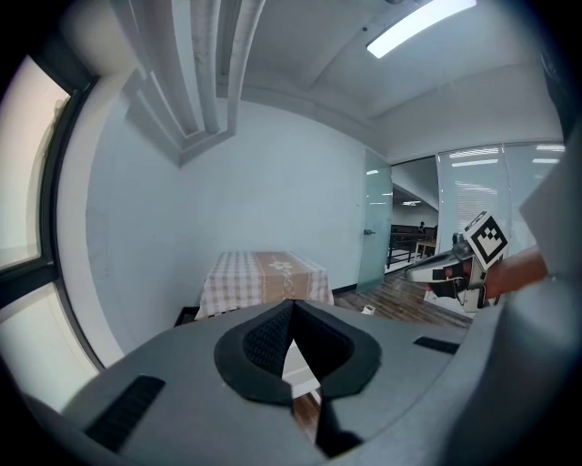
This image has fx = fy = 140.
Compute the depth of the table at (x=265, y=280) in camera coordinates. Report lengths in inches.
It's roughly 32.3 in from the lens.
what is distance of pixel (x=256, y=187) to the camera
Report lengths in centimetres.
Its depth is about 138.9 cm.
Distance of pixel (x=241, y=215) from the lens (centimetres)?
Roughly 135.5 cm.
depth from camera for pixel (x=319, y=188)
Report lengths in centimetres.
I'd say 170.1 cm.
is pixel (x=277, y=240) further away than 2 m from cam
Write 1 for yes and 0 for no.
0
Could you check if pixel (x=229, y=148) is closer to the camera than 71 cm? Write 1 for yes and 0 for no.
0
